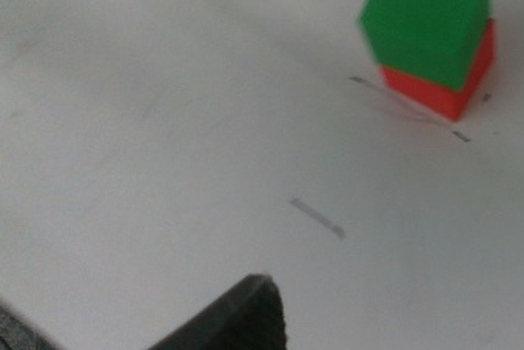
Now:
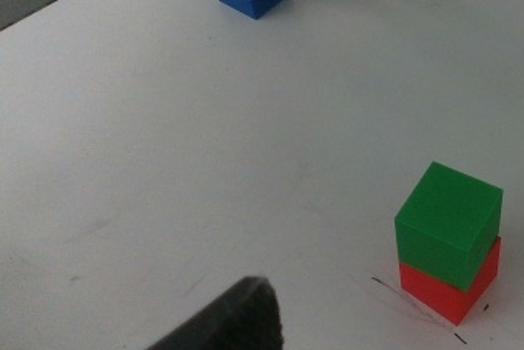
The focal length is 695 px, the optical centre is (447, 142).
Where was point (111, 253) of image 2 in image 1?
[48, 82]
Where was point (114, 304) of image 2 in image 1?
[66, 141]
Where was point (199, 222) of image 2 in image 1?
[140, 33]
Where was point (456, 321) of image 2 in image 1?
[454, 117]
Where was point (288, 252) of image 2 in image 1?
[250, 57]
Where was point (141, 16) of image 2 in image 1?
out of view
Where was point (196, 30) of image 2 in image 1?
out of view
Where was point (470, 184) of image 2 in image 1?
out of view
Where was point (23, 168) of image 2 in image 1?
out of view
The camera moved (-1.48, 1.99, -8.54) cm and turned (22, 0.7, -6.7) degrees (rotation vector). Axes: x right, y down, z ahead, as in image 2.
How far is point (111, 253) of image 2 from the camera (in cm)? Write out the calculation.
Match in image 1: (48, 82)
Lens distortion: small
With the camera's turn undone = (48, 82) rotated by (-22, -0.7, 6.7) degrees = (19, 305)
Parallax in x = 19 - 111 = -92 px
Pixels from centre = 19 - 447 = -428 px
Depth = (focal length * move right - pixels from centre * move ahead) / parallax = (695 * (-1.48) - (-428) * (-8.54)) / (-92) = (-1028.6 - 3655.12) / (-92) = -4683.72 / (-92) = 50.9 cm
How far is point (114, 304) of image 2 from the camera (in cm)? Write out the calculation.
Match in image 1: (66, 141)
Lens distortion: small
With the camera's turn undone = (66, 141) rotated by (-22, -0.7, 6.7) degrees = (16, 371)
Parallax in x = 16 - 114 = -98 px
Pixels from centre = 16 - 447 = -431 px
Depth = (focal length * move right - pixels from centre * move ahead) / parallax = (695 * (-1.48) - (-431) * (-8.54)) / (-98) = (-1028.6 - 3680.74) / (-98) = -4709.34 / (-98) = 48.1 cm
